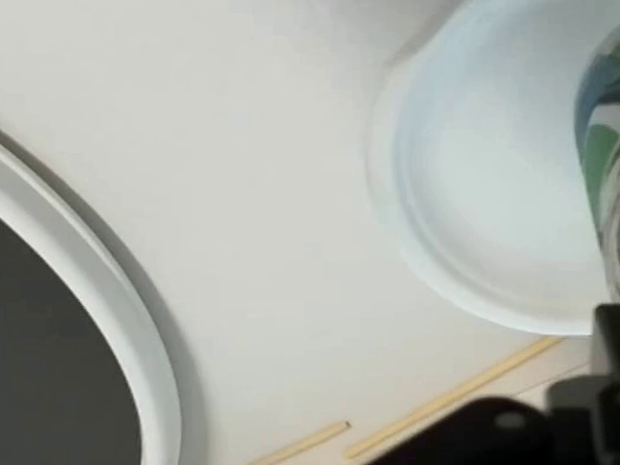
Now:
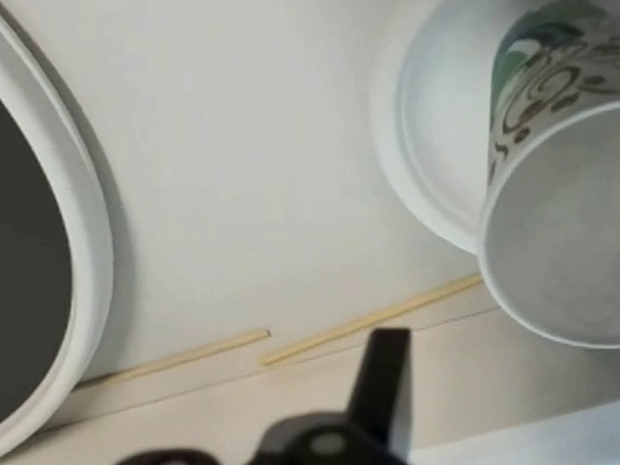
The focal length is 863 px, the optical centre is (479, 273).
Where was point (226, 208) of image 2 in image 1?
[276, 305]
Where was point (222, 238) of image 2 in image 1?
[279, 335]
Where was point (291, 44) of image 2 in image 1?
[306, 124]
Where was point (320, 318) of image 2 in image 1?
[398, 401]
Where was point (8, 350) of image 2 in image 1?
out of view
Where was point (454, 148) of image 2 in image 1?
[478, 219]
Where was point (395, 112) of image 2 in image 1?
[400, 192]
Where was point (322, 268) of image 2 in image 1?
[389, 350]
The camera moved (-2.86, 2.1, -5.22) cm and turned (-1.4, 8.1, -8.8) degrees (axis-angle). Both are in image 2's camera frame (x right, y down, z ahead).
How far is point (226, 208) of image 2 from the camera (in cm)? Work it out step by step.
Same point in image 1: (276, 305)
Lens distortion: small
Without the rotation = (276, 305) rotated by (1.4, -8.1, 8.8) degrees = (141, 242)
Disparity in x = 141 - 226 = -85 px
Pixels from centre = 141 - 479 = -338 px
Depth = (focal length * move right - pixels from centre * move ahead) / disparity = (863 * (-2.86) - (-338) * (-5.22)) / (-85) = (-2468.18 - 1764.36) / (-85) = -4232.54 / (-85) = 49.8 cm
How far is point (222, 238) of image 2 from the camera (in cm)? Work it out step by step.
Same point in image 1: (279, 335)
Lens distortion: small
Without the rotation = (279, 335) rotated by (1.4, -8.1, 8.8) degrees = (140, 274)
Disparity in x = 140 - 222 = -82 px
Pixels from centre = 140 - 479 = -339 px
Depth = (focal length * move right - pixels from centre * move ahead) / disparity = (863 * (-2.86) - (-339) * (-5.22)) / (-82) = (-2468.18 - 1769.58) / (-82) = -4237.76 / (-82) = 51.7 cm
